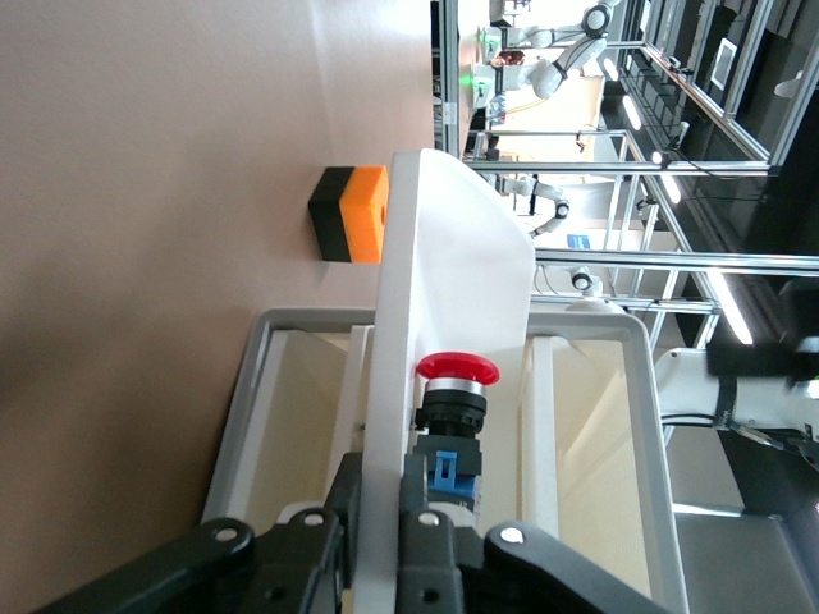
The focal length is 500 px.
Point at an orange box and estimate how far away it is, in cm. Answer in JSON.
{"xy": [348, 214], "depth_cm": 48.5}
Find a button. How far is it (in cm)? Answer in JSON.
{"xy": [454, 417], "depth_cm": 21.8}
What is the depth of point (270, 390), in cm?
36.5
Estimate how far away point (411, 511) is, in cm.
12.4
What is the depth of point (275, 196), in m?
0.417
